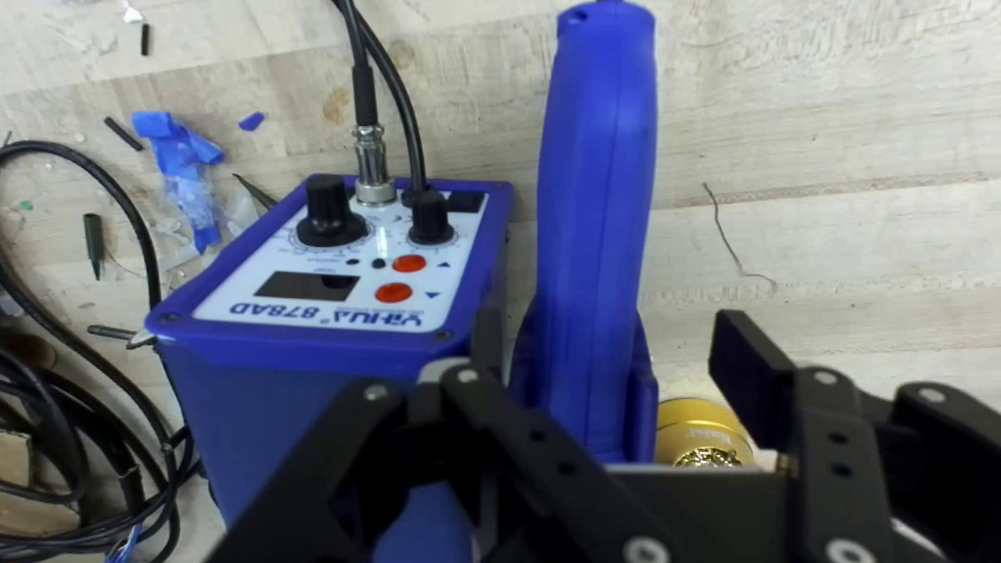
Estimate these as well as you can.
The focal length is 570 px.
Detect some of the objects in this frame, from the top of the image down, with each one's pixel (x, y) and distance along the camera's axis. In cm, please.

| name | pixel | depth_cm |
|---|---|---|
| black cable | [396, 85] | 24.4 |
| black plastic piece | [364, 87] | 23.1 |
| black cable | [366, 110] | 23.5 |
| black plastic piece | [458, 201] | 25.2 |
| black plastic piece | [429, 211] | 21.4 |
| black plastic piece | [330, 221] | 21.5 |
| black plastic piece | [92, 222] | 31.0 |
| blue soldering station | [346, 279] | 19.5 |
| gold tin | [690, 432] | 30.5 |
| black cable | [150, 479] | 40.2 |

